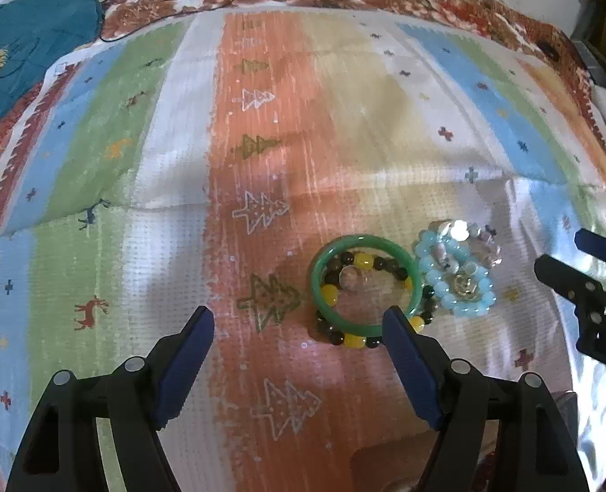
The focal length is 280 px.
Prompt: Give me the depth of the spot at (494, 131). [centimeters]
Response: 25.6 cm

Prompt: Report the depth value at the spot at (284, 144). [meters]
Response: 0.223 m

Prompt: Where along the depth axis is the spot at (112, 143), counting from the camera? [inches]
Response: 8.5 in

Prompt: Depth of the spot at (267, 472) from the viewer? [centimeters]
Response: 12.2 cm

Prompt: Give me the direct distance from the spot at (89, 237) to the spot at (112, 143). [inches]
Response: 4.3 in

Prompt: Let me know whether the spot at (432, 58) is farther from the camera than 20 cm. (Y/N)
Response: Y

